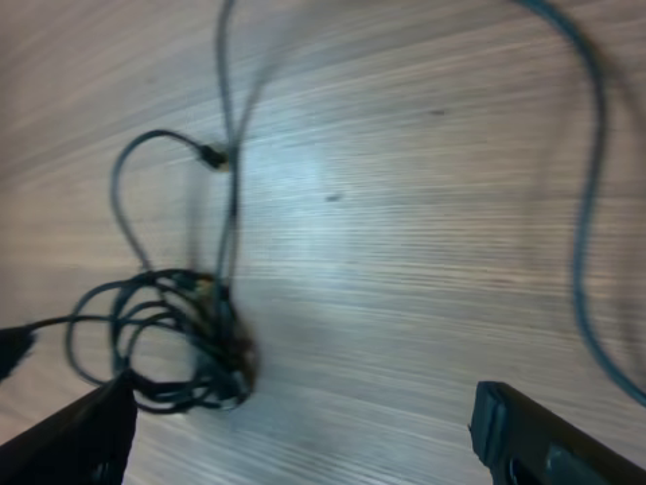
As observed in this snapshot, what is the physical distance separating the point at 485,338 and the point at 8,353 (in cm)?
31.9

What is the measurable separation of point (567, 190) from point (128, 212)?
383mm

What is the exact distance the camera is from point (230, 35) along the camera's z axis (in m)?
0.357

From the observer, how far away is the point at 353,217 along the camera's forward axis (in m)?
0.301

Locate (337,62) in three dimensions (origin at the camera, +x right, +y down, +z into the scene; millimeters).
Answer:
(10, -126, 305)

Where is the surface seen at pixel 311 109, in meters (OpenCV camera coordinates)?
(-0.008, -0.096, 0.317)

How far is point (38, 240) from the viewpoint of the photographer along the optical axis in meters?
0.536

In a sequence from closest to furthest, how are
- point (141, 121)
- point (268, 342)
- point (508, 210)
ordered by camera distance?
1. point (508, 210)
2. point (268, 342)
3. point (141, 121)

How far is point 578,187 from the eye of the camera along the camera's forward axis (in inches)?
9.09

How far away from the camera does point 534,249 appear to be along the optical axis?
242mm

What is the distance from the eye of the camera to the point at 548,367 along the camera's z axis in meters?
0.240

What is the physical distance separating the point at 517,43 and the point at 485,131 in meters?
0.050

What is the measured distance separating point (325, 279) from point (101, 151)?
0.305 m

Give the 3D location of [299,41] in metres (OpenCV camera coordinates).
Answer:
(-0.017, -0.149, 0.321)

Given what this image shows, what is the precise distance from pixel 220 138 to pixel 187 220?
80mm

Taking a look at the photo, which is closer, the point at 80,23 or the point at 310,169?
the point at 310,169

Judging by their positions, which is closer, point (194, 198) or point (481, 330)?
point (481, 330)

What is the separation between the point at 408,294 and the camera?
0.924 ft

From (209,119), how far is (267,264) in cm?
13.8

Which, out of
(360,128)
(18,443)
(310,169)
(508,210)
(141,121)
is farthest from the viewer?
(141,121)

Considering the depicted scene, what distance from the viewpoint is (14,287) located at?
1.886 ft

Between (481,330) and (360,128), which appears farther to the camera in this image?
(360,128)

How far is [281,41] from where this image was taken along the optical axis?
0.330 m
